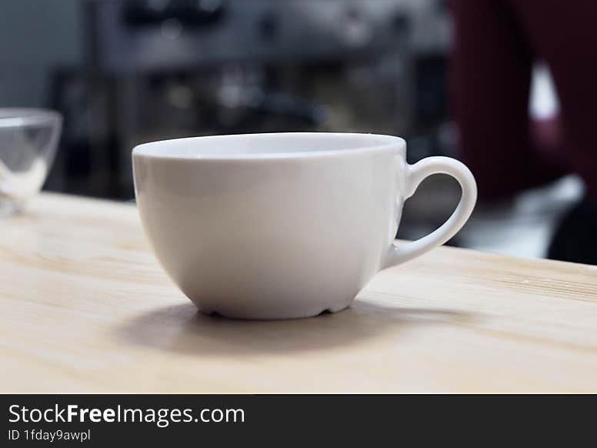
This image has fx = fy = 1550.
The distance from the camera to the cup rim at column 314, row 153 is 52.9cm.
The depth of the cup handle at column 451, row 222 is 57.3cm.
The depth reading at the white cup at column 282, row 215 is 53.1cm.
